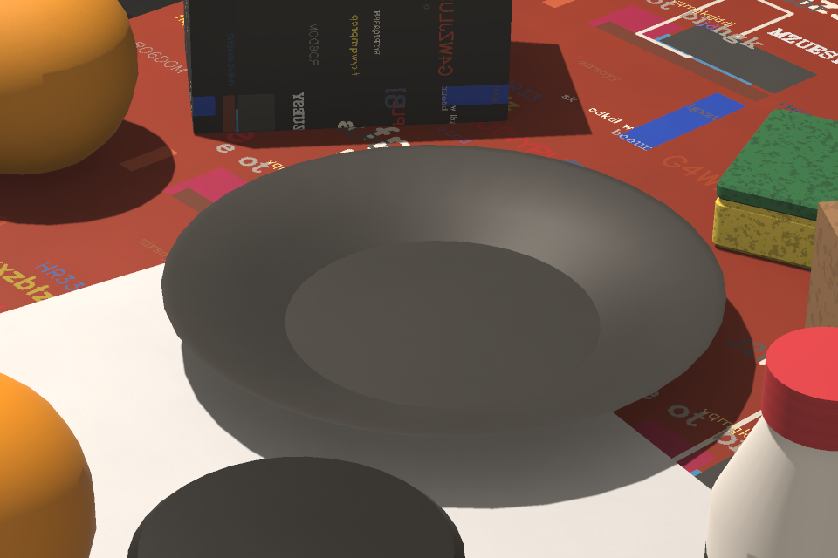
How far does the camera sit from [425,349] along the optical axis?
2.625 feet

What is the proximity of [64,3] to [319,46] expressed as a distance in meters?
0.098

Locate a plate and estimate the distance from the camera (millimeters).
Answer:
(443, 290), 830 millimeters

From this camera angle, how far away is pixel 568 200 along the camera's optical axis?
86.0 centimetres

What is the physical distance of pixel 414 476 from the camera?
2.459 feet

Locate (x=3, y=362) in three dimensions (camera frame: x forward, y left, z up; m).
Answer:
(0.797, 0.127, -0.025)

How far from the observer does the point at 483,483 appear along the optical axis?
0.747 m

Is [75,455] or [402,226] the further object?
[402,226]

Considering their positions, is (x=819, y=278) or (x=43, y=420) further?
(x=819, y=278)

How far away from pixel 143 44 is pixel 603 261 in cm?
23.9

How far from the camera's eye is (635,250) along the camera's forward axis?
836mm

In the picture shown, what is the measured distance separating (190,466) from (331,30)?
0.217m

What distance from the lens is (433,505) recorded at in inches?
18.91

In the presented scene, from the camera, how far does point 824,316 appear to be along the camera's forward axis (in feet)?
2.432

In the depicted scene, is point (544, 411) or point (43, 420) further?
point (544, 411)

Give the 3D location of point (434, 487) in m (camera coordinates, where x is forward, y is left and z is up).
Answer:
(0.745, -0.004, -0.060)

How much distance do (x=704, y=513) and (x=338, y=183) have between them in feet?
0.636

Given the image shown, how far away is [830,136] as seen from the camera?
882 mm
